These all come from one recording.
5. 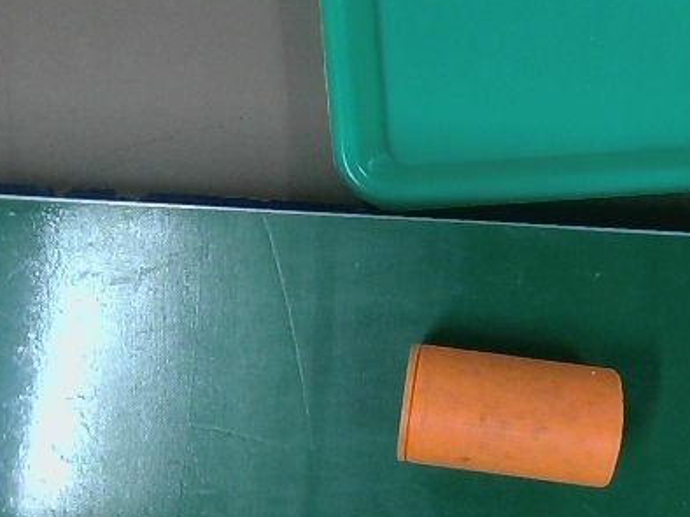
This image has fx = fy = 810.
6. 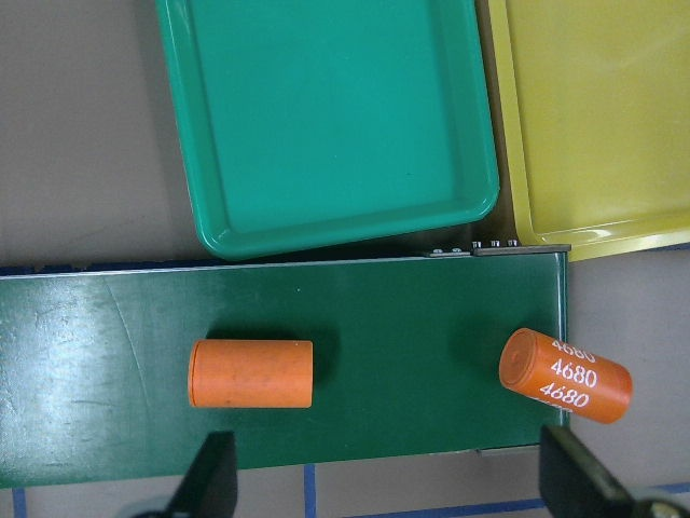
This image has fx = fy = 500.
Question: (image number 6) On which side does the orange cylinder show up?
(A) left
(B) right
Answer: B

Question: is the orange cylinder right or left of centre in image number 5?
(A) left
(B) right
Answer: B

